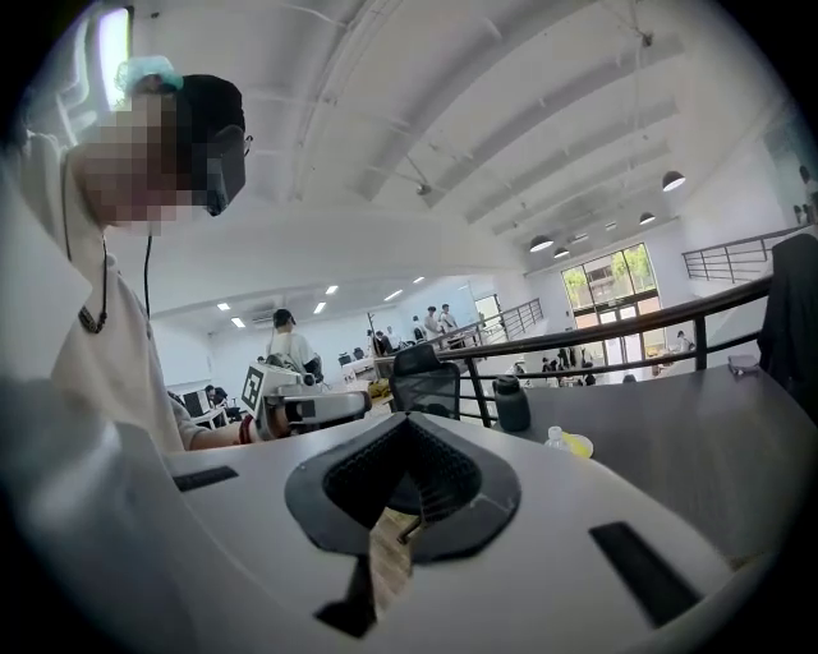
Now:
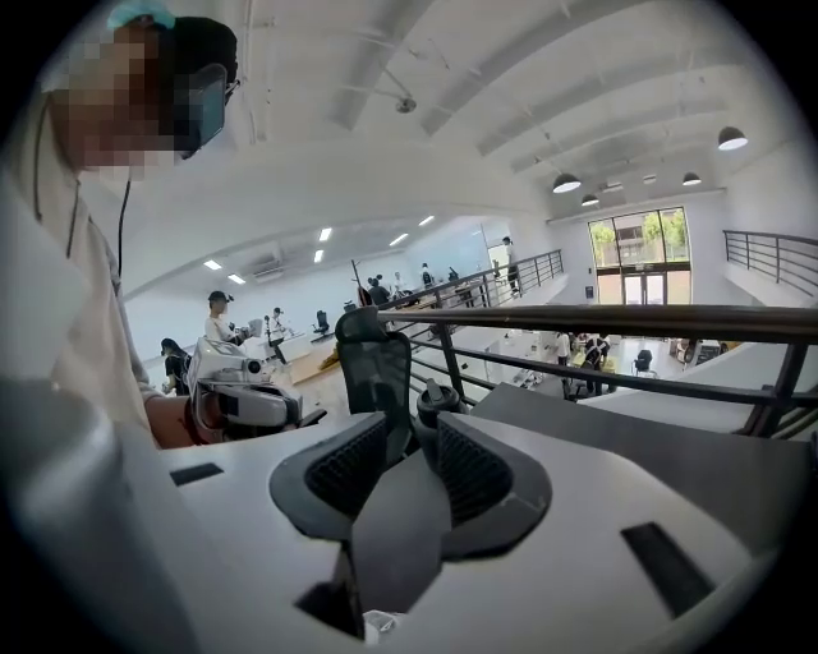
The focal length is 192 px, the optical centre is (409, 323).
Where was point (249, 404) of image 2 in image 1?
moved
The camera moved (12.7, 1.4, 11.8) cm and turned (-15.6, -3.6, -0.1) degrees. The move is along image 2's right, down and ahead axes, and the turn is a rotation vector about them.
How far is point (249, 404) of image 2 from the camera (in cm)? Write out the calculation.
In image 1: it moved, so can't triangulate
Depth by eye ≈ 14.4 cm
